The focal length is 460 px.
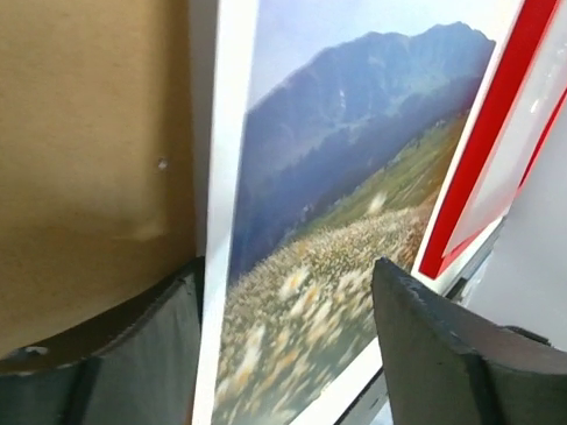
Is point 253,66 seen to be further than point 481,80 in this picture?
No

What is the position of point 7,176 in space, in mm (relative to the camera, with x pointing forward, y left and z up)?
(89, 54, 7)

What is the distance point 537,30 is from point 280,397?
31.2 centimetres

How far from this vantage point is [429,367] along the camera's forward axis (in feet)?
0.277

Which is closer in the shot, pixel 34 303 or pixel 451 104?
pixel 34 303

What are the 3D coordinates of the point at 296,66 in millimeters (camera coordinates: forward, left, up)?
(140, -4, 45)

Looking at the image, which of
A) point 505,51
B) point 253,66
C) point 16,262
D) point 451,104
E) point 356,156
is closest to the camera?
point 16,262

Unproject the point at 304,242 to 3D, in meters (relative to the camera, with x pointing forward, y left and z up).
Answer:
(0.206, -0.009, -0.014)

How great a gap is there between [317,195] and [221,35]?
3.73 inches

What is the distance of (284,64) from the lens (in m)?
0.135

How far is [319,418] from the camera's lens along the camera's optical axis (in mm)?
401

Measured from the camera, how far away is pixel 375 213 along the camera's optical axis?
26.3cm

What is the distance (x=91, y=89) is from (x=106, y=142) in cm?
1.3

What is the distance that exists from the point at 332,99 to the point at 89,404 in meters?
0.128

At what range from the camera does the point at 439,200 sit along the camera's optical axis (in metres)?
0.368

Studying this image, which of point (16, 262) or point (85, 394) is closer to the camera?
point (85, 394)

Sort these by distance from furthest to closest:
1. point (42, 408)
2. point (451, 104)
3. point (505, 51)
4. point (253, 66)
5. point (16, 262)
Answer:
point (505, 51) → point (451, 104) → point (253, 66) → point (16, 262) → point (42, 408)

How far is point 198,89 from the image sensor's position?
11.5 cm

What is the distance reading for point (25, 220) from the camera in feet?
0.314

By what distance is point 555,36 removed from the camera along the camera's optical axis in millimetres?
386

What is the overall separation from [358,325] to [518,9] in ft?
0.797

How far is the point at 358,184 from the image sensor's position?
22.3 centimetres

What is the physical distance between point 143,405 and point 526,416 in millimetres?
69
